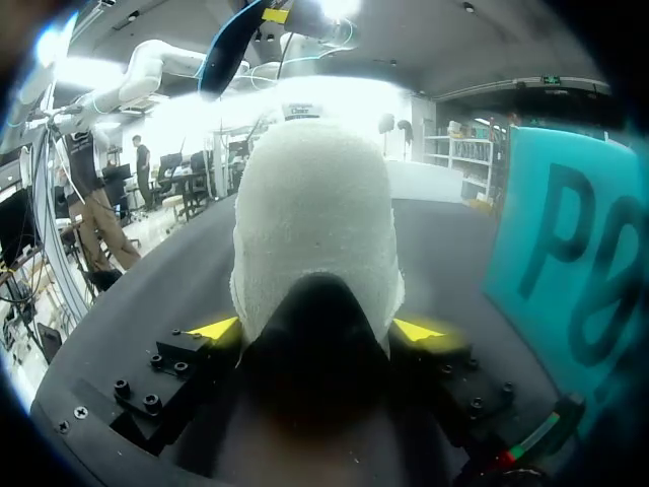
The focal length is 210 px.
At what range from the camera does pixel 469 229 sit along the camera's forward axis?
1.048ft

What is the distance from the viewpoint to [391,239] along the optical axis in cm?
8.0

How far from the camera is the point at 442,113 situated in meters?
3.870

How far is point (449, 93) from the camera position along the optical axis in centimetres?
320.5

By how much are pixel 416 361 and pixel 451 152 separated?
4.581 meters

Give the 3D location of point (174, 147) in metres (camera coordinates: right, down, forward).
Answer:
(-3.000, -2.070, 3.428)

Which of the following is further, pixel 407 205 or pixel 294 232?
pixel 407 205

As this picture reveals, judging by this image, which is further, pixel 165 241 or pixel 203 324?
pixel 165 241

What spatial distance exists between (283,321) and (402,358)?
0.056m

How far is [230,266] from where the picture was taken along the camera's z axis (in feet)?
0.687

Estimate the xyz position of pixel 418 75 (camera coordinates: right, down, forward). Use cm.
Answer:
(238.9, -403.1, 343.4)

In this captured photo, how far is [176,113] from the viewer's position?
10.146ft

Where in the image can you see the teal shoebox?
[568, 264]

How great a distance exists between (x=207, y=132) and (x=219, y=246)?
2.024m

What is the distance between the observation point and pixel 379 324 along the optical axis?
8.6 cm

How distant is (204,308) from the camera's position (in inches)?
5.81

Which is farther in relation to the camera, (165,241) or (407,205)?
(407,205)

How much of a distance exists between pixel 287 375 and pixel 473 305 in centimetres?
16.5
